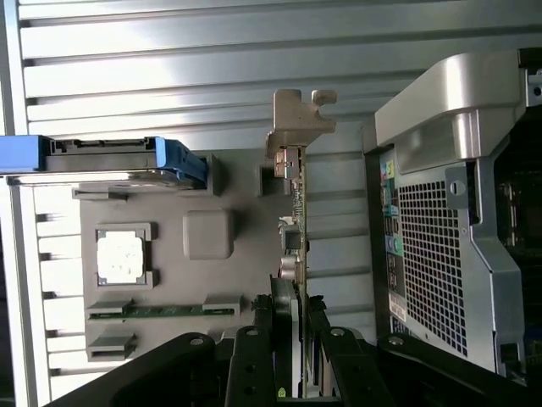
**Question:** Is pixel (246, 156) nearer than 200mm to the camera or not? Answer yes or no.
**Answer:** No.

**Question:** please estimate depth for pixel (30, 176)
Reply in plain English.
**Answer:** The depth is 188mm.

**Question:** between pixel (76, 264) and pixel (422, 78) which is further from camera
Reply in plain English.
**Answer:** It's pixel (76, 264).

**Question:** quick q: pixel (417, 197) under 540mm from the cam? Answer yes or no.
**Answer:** Yes.

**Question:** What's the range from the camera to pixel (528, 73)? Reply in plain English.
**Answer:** It's 177mm away.

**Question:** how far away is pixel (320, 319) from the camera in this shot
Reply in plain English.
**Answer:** Its depth is about 128mm.

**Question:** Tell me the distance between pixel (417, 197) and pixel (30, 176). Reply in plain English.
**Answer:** About 260mm, straight-line.

